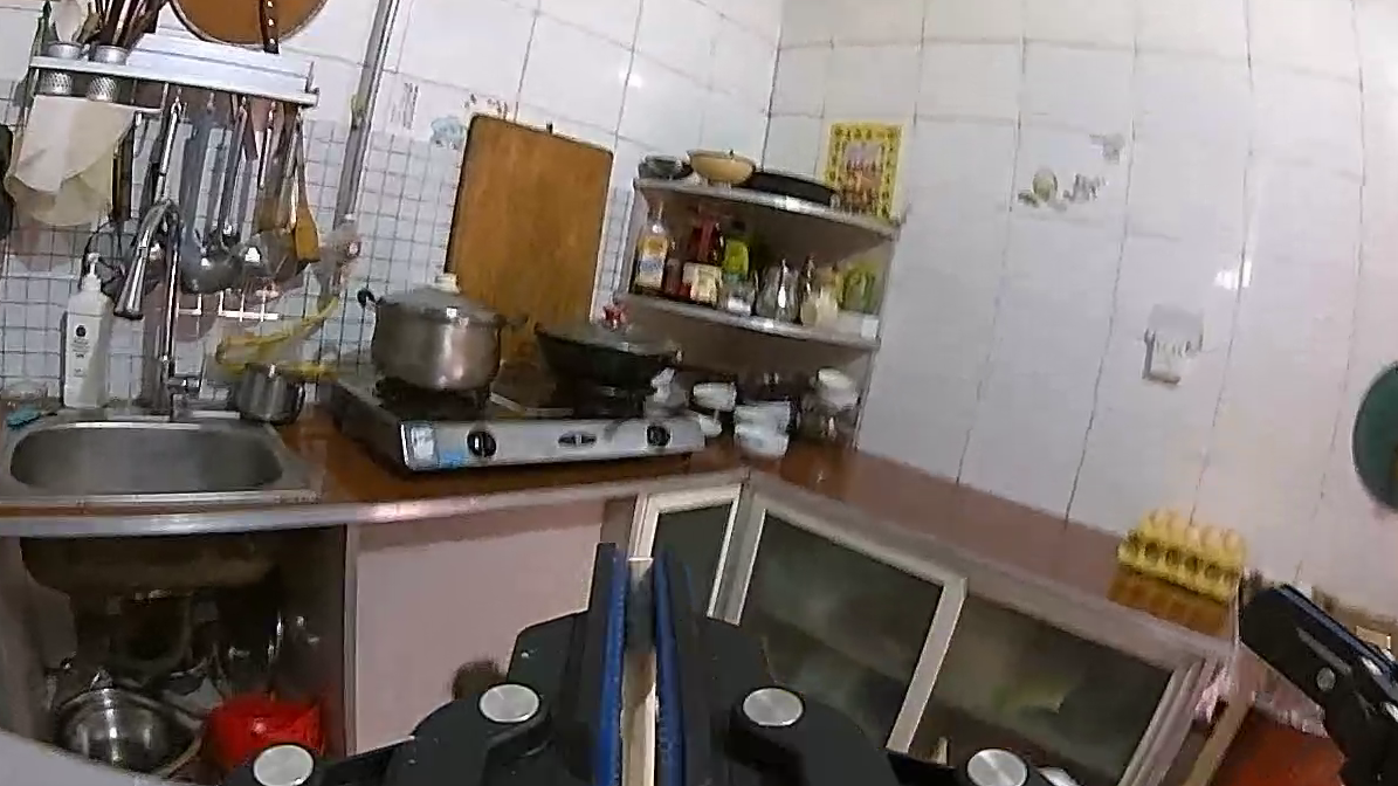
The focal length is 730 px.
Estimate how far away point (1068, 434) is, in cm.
158.6
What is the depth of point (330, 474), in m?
1.069
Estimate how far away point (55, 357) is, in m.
1.054
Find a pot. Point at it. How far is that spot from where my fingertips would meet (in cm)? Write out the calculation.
Where the fingertips would meet: pixel (636, 577), depth ≈ 13.1 cm
Pot: pixel (433, 337), depth ≈ 122.4 cm
Forward = object depth − fingertip depth = 122.4 − 13.1 = 109.3 cm
Right of the fingertips ≈ -35.5 cm
Down from the fingertips ≈ -12.4 cm
Total distance = √(forward² + right² + down²) = √(109.3² + (-35.5)² + (-12.4)²) = 115.6 cm
